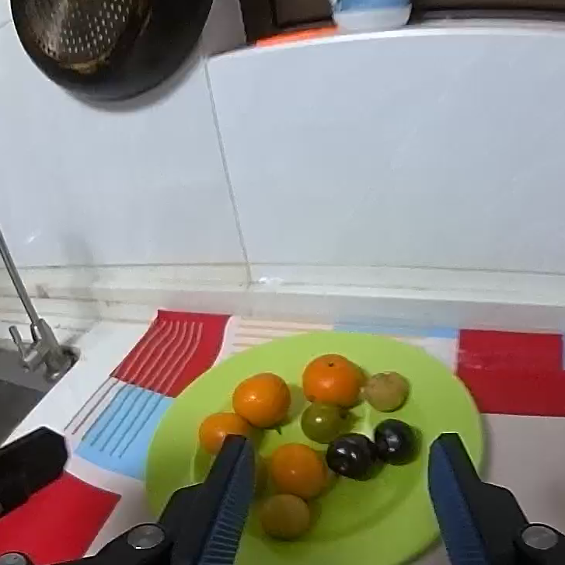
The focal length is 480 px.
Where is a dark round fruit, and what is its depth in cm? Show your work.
Location: (353, 457)
Edges: (327, 449), (376, 461)
Size in pixels = sqrt((376 - 327)**2 + (461 - 449)**2) = 50 px
Real size ~ 2.9 cm
Depth = focal length * real size / size in pixels = 480 * 2.9 / 50 = 27.8 cm
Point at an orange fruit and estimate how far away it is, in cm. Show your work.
Location: (263, 398)
Edges: (232, 400), (289, 400)
Size in pixels = 289 - 232 = 57 px
Real size ~ 3.8 cm
Depth = focal length * real size / size in pixels = 480 * 3.8 / 57 = 32.0 cm
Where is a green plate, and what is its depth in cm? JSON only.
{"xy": [371, 528], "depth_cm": 24.2}
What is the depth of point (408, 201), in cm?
34.6
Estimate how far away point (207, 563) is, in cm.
7.6
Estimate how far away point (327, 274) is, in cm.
40.1
